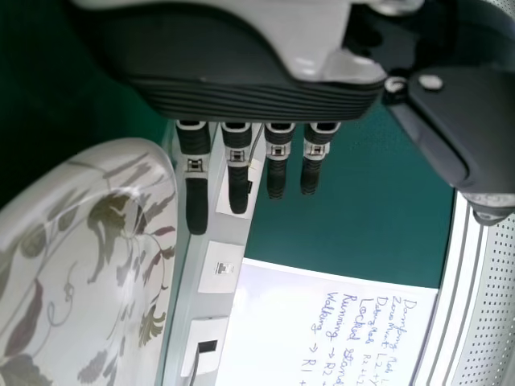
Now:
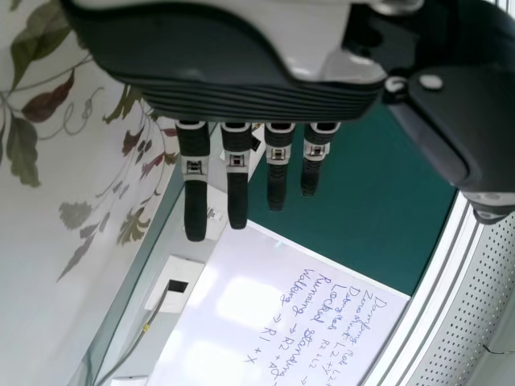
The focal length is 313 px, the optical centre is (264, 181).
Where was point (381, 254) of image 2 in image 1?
[399, 257]
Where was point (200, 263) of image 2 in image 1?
[224, 317]
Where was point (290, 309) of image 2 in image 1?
[323, 335]
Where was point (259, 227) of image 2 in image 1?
[272, 265]
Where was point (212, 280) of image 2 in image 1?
[240, 329]
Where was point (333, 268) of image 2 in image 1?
[355, 284]
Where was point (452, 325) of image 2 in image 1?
[485, 302]
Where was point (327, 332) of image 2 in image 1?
[365, 347]
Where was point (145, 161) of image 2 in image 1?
[143, 270]
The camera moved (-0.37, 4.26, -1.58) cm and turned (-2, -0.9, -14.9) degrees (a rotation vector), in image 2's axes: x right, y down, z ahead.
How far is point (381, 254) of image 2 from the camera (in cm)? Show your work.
Same point in image 1: (399, 257)
Lens distortion: too large to triangulate
Depth ≈ 53.1 cm
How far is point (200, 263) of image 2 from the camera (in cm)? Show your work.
Same point in image 1: (224, 317)
Lens distortion: too large to triangulate
Depth ≈ 47.0 cm
